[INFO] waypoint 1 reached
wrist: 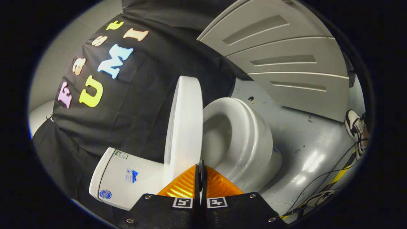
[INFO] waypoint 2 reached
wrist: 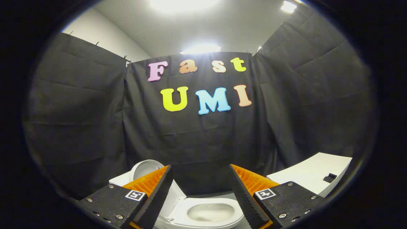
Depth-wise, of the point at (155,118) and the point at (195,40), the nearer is the point at (155,118).
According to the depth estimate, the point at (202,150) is 120.0 cm from the camera.
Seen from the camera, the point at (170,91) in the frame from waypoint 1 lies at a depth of 101.9 cm.
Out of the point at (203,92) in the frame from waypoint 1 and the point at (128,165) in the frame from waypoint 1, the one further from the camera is the point at (203,92) in the frame from waypoint 1.
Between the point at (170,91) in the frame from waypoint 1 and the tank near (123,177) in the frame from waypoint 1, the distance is 87.4 cm.
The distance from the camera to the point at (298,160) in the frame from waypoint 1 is 35.0 cm.
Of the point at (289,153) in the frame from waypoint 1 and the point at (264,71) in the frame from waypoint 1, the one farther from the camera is the point at (289,153) in the frame from waypoint 1.
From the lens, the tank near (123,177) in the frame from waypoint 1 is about 31.4 cm away.
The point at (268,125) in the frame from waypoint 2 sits 125.9 cm from the camera.
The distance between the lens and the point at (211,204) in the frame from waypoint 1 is 5.9 cm.
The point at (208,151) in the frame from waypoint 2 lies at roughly 120.1 cm from the camera.
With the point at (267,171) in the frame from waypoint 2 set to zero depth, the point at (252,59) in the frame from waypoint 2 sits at 43.8 cm.
